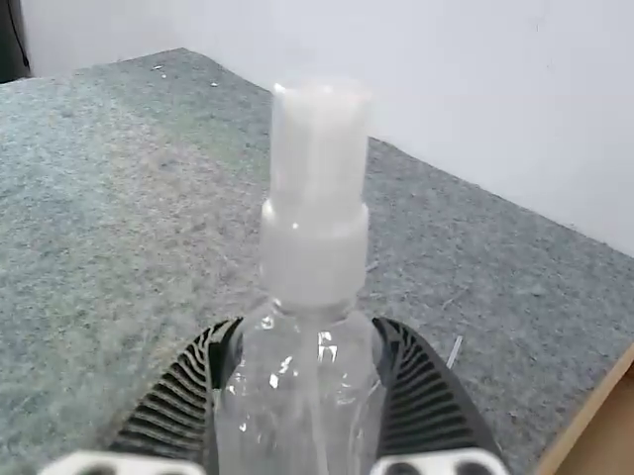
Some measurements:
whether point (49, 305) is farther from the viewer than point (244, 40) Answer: nope
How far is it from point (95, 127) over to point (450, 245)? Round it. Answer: roughly 35 cm
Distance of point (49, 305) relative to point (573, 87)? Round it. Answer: roughly 44 cm
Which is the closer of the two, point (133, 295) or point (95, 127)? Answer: point (133, 295)
